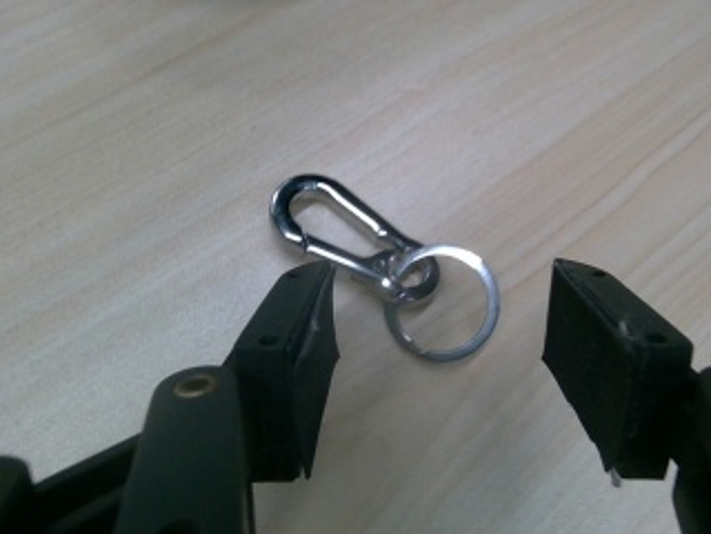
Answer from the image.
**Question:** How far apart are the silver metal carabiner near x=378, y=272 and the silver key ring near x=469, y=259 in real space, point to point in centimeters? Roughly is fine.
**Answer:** 3 cm

